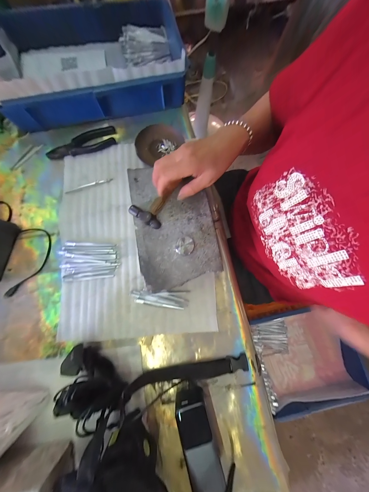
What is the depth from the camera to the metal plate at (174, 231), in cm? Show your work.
Edges: (149, 167), (166, 290)
True span across the view ≈ 23.7 cm
Span in pixels = √((166 - 149)² + (290 - 167)²) = 124 px
Focal length ≈ 170 px
Depth = focal length × true span / span in pixels = 170 × 23.7 / 124 = 32.5 cm
